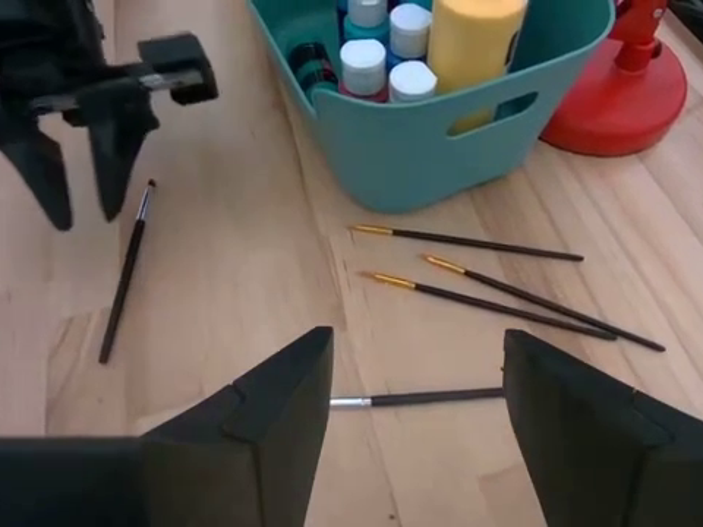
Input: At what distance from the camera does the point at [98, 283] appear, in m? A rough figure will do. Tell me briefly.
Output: In camera coordinates, the point at [98, 283] has a depth of 0.33 metres.
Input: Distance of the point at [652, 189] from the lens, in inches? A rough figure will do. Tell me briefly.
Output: From the lens, the point at [652, 189] is about 13 inches away.
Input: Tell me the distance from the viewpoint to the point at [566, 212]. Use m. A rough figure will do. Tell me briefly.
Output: Along the camera's viewing axis, the point at [566, 212] is 0.34 metres out.
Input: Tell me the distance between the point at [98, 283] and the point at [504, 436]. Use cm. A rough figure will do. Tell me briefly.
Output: The Euclidean distance from the point at [98, 283] to the point at [504, 436] measures 28 centimetres.
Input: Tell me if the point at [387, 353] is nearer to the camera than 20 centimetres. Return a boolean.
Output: False
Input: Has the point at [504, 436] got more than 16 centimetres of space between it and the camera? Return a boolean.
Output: True
